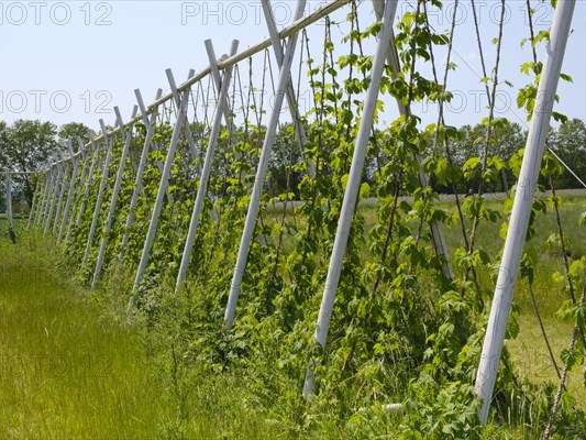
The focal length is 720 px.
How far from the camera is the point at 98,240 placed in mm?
10695

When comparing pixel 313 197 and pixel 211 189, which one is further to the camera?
pixel 211 189

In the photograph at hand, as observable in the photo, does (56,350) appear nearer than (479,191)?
No

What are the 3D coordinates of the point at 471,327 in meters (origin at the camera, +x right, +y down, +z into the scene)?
(0.99, 0.60, 4.00)

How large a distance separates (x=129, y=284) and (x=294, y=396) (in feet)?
15.3

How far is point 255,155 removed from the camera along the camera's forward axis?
590 centimetres

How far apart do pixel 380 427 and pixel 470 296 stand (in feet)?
2.67

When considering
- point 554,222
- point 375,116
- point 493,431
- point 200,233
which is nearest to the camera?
point 493,431

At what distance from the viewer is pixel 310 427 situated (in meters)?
3.44

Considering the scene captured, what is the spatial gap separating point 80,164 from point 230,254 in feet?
34.2

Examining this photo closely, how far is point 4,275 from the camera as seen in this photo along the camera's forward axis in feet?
33.2

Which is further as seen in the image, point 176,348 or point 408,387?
point 176,348

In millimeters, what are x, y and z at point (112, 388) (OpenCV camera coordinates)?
(-1087, 1017, 4318)

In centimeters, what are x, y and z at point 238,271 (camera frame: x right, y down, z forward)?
(-38, 36, 501)

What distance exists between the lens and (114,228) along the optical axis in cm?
973

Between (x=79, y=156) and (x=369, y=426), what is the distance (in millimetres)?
14174

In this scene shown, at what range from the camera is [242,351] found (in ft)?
15.6

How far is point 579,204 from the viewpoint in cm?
1693

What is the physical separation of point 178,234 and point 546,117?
5.36 metres

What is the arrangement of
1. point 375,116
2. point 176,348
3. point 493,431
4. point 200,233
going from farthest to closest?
1. point 200,233
2. point 176,348
3. point 375,116
4. point 493,431

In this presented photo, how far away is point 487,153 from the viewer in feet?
10.9

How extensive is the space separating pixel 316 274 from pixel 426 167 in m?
1.39

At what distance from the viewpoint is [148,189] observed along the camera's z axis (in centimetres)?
903
